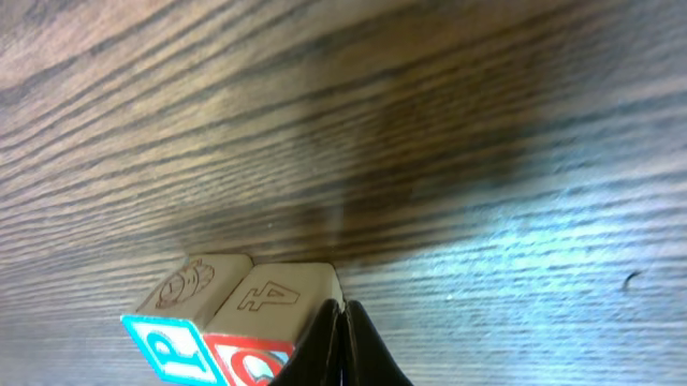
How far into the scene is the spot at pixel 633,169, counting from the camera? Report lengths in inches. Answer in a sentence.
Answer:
Relative to the camera, the spot at pixel 633,169 sits at a depth of 2.8 in.
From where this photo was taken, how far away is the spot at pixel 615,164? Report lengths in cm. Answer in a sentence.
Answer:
From the lens, the spot at pixel 615,164 is about 7.2 cm away.
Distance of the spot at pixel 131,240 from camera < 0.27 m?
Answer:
Yep.
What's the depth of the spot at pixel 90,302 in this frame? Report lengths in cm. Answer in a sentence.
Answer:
The range from the camera to the spot at pixel 90,302 is 16.9 cm.
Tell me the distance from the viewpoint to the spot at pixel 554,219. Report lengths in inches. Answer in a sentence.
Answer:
Seen from the camera, the spot at pixel 554,219 lies at a depth of 3.2 in.
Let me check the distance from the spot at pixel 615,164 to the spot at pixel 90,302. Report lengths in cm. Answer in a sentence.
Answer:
The real-world distance between the spot at pixel 615,164 and the spot at pixel 90,302 is approximately 21.3 cm.
